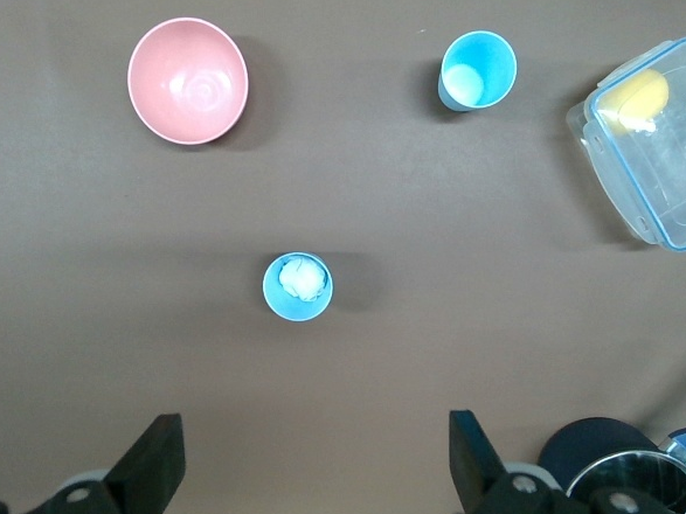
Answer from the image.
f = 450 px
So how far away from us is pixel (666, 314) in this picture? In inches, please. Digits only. 22.3
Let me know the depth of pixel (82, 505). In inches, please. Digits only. 3.9
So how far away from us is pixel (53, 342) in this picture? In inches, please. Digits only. 23.7
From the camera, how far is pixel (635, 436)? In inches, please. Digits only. 21.7
